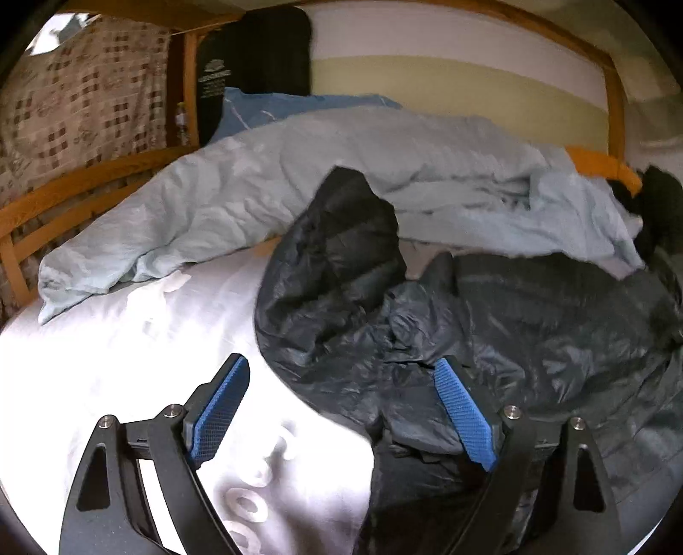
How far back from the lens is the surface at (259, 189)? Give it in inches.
18.7 in from the camera.
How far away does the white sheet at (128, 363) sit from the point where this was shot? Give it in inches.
Somewhere near 7.5 in.
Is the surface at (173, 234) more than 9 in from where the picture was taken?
yep
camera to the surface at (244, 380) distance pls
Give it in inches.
4.1 in from the camera.
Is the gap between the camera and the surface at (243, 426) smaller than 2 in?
nope
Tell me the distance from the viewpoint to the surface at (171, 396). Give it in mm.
Depth: 167 mm.
